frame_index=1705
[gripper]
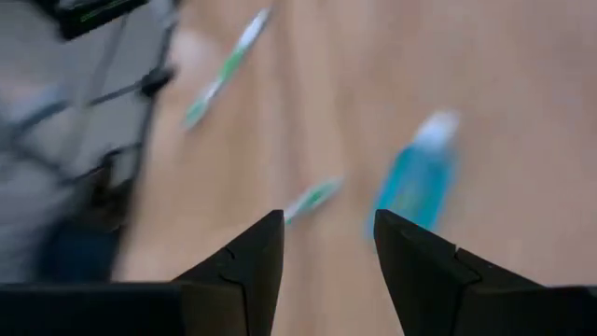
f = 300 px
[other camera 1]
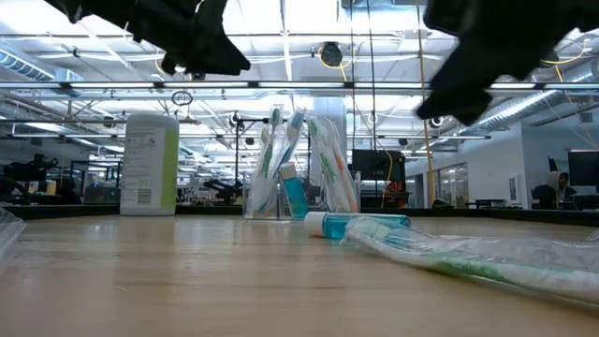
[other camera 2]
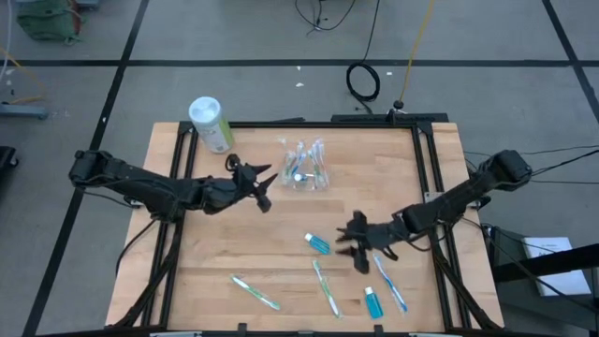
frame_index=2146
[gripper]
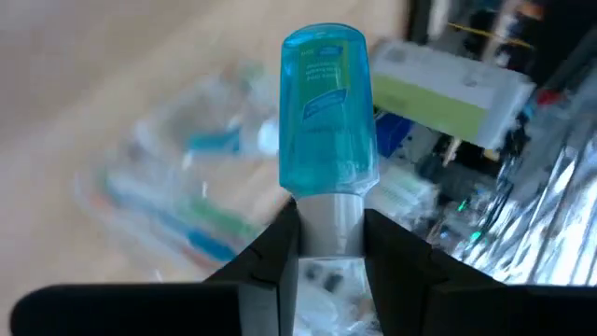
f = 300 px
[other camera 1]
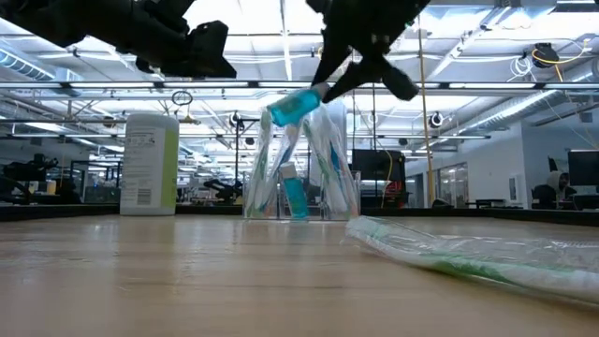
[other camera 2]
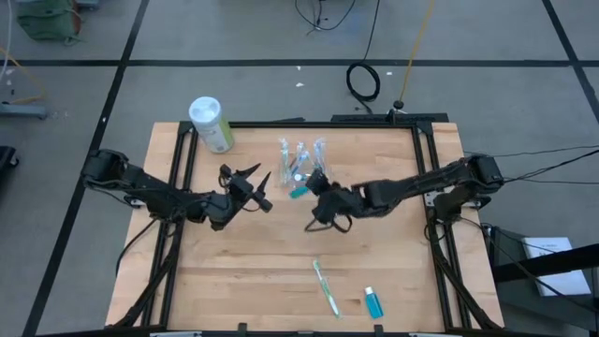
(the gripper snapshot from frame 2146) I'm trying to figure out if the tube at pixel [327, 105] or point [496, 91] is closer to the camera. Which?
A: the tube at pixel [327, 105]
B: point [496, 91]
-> A
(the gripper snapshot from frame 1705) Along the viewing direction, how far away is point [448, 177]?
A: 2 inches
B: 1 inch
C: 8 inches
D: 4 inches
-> C
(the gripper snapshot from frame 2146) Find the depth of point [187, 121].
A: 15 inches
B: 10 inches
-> B
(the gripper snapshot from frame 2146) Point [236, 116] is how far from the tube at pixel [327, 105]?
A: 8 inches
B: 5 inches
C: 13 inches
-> A
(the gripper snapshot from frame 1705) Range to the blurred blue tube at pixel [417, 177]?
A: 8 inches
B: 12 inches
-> A
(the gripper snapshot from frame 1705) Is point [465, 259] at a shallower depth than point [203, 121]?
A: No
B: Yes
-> B
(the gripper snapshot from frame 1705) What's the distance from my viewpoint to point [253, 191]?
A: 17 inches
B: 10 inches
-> B
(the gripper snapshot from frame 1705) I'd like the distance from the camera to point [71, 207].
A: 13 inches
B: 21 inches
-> A
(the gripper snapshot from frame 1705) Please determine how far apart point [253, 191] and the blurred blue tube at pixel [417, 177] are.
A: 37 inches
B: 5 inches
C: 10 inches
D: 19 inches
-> B
